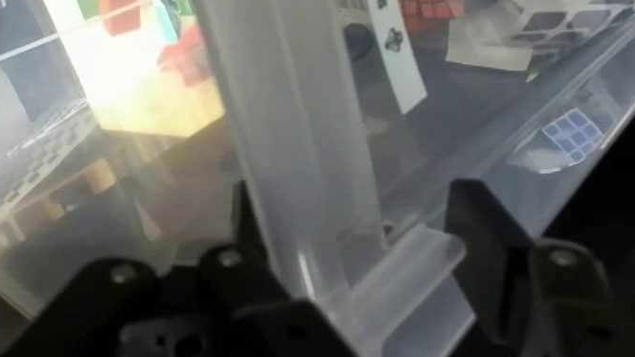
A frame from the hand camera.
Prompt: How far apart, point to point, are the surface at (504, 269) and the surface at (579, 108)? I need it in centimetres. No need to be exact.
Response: roughly 13 centimetres

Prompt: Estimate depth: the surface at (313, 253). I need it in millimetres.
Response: roughly 141 millimetres

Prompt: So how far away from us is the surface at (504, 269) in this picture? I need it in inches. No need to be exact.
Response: roughly 6 inches

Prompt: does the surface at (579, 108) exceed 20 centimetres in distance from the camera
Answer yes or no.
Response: yes

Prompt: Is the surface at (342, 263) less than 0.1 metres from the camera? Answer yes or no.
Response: no

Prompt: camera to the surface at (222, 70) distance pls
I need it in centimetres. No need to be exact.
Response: roughly 12 centimetres

